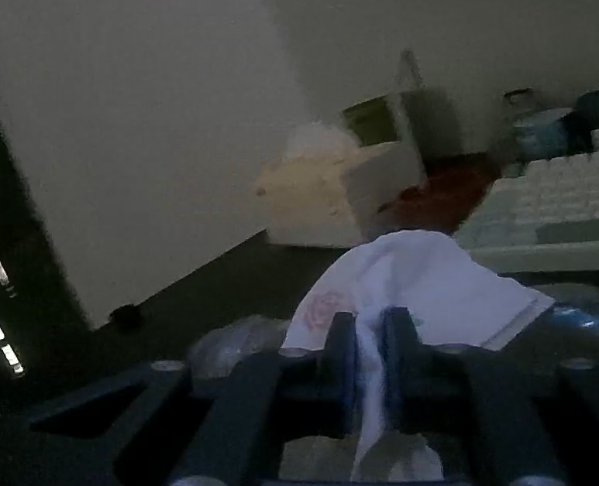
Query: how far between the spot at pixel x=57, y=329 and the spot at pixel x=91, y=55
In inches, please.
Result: 23.8
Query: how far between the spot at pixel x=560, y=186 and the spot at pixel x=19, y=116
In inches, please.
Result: 43.6
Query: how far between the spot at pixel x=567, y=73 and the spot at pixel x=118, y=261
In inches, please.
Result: 37.4
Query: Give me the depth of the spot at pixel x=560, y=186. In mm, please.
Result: 389
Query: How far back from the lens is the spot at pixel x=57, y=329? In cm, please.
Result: 123.3
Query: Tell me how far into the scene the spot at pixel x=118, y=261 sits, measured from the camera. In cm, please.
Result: 119.9
